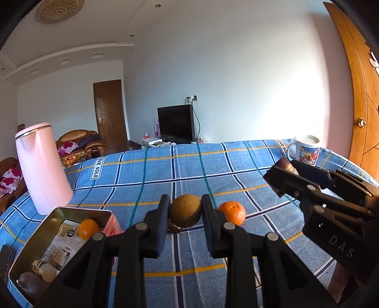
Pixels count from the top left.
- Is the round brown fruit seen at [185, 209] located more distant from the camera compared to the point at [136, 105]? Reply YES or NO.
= NO
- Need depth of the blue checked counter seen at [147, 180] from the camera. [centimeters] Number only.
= 35.8
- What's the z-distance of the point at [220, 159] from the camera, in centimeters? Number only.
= 40.2
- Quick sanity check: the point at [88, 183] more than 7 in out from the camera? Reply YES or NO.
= YES
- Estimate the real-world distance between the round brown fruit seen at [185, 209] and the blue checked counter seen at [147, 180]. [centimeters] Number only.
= 27.4
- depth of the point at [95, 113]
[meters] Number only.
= 3.387
